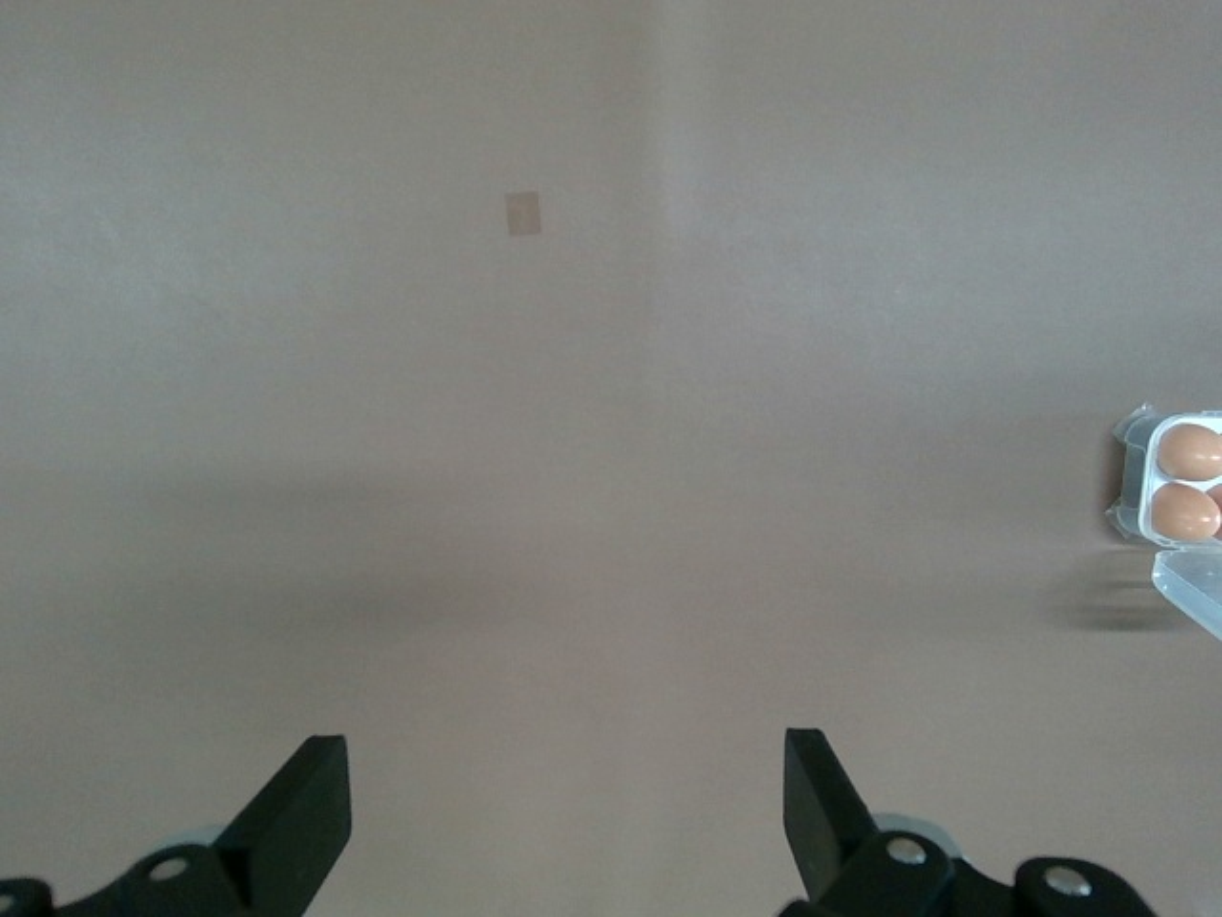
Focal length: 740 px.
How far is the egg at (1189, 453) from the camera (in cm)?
54.5
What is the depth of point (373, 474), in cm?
55.6
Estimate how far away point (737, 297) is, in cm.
54.5
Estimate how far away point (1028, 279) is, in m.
0.551
